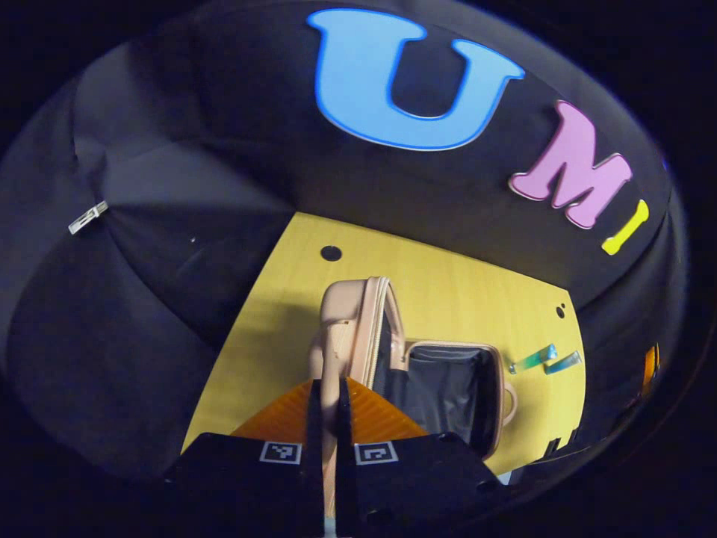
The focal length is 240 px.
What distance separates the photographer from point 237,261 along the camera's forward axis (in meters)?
0.66

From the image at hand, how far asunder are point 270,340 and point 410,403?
11.80 inches

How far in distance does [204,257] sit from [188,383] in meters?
0.50

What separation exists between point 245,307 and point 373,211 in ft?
1.32

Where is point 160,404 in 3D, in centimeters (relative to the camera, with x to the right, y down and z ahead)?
(-63.2, 51.2, 45.2)

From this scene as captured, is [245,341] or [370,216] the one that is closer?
[245,341]

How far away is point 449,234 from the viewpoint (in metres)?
0.61

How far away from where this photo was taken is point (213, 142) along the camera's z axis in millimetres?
378

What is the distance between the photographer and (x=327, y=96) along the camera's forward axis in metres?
0.27

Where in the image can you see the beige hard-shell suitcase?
(351, 336)

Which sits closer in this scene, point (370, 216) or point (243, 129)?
point (243, 129)

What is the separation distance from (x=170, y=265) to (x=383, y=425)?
62.9 centimetres

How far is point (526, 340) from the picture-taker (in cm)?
56.0

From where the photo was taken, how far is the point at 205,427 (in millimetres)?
267

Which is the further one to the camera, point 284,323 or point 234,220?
point 234,220

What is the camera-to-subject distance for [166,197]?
39.2 centimetres

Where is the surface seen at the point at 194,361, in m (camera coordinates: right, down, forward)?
(-0.513, 0.337, 0.577)

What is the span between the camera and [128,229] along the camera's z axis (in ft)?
1.08
